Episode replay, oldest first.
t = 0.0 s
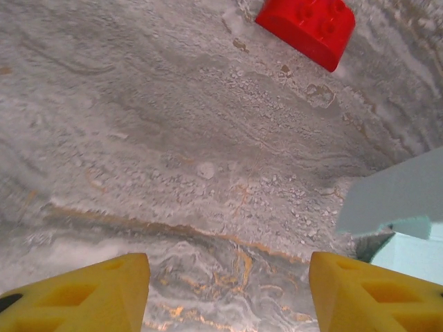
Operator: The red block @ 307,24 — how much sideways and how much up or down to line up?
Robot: That's 1.9 inches right and 3.1 inches up.
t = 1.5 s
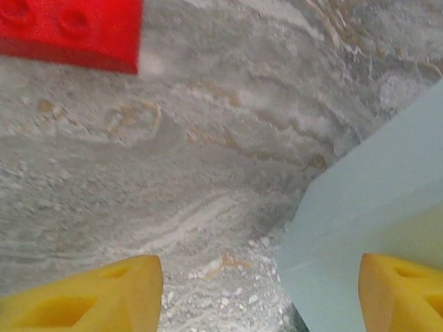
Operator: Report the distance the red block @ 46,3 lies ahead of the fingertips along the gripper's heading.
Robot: 2.1 inches along the approach axis.
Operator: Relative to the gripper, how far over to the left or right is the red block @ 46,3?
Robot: Maybe 2.7 inches left.
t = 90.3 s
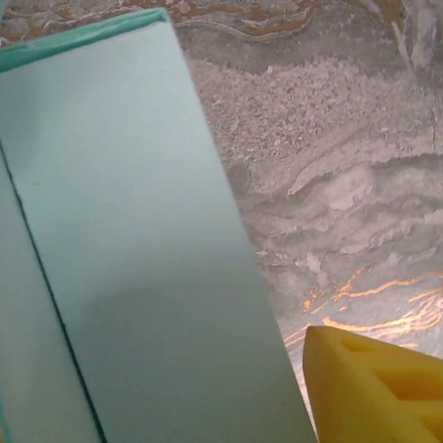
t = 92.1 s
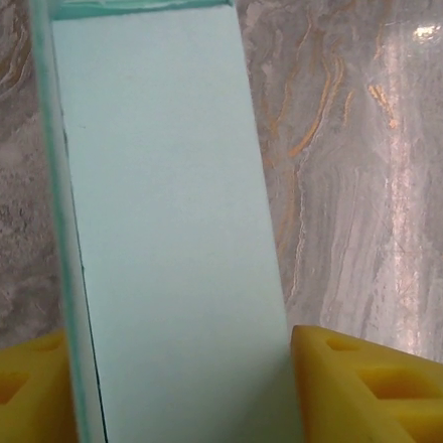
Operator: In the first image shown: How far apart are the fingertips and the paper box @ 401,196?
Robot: 3.7 inches in a straight line.
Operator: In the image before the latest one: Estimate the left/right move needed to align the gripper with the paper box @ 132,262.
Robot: I'd say 0.5 inches left.
